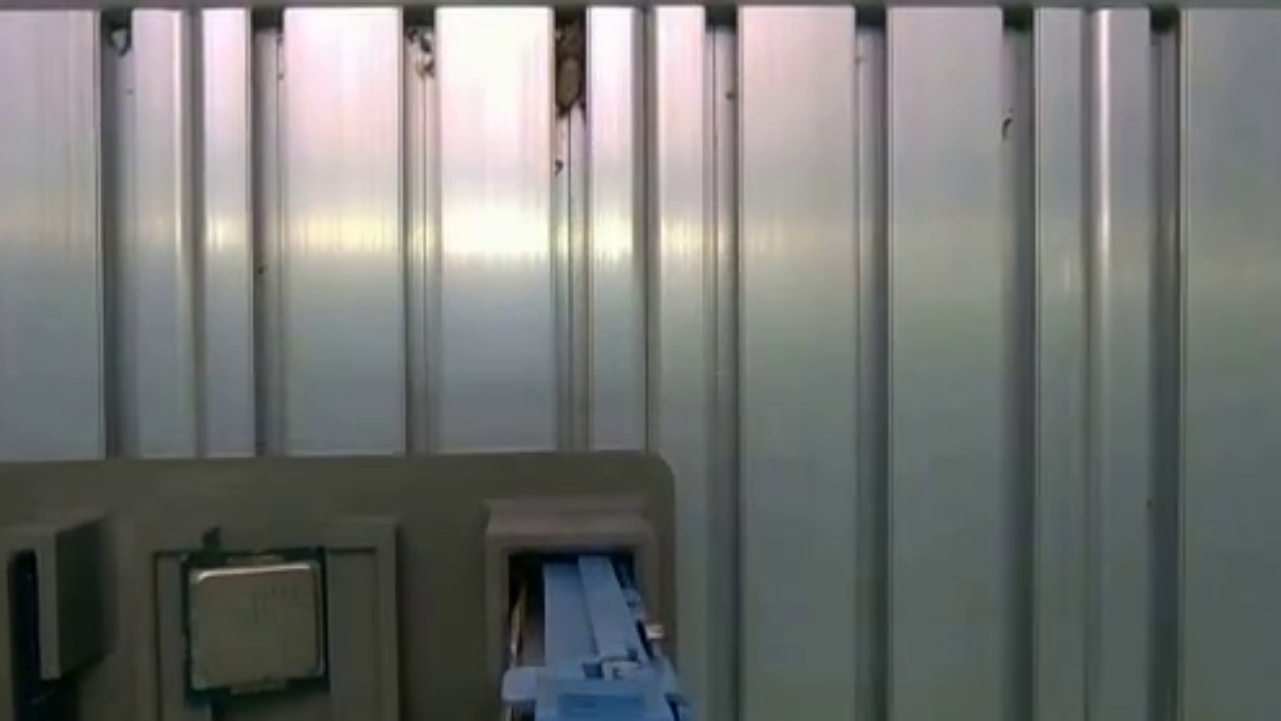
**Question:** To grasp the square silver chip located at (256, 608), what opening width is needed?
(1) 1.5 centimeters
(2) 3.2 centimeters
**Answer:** (2) 3.2 centimeters

